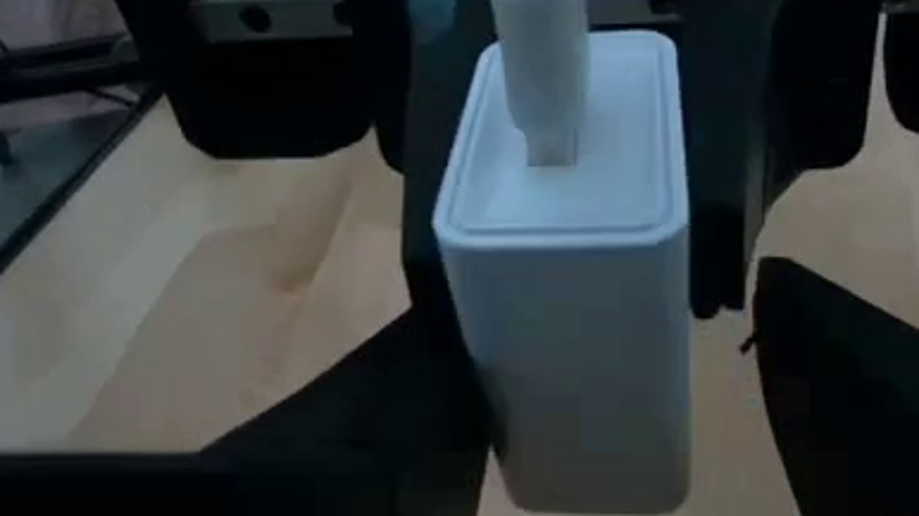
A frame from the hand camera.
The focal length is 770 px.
### If the picture were mirrored top-to-bottom, would the white USB plug at (539, 39) then sit nearer the top edge than the small white charger block at (570, 300)?
No

### After a quarter turn clockwise of the image, which of the small white charger block at (570, 300) or the white USB plug at (539, 39) lies closer to the left edge?
The small white charger block

